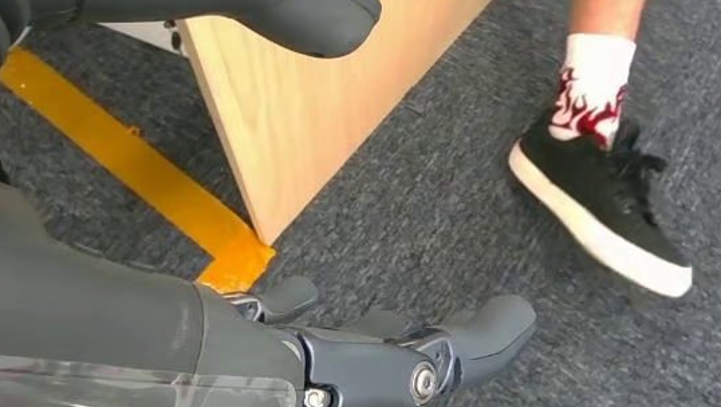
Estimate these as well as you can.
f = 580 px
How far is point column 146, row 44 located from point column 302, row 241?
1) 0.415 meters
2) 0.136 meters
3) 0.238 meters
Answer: 1
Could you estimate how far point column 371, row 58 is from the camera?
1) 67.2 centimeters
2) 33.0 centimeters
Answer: 1
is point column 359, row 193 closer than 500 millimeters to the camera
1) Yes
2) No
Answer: 2
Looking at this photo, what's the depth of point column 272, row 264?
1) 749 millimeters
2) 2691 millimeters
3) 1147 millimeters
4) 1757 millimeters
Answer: 1
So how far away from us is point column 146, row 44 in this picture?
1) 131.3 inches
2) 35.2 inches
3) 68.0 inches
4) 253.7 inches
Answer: 2
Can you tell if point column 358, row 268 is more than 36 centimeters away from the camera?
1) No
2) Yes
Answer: 2
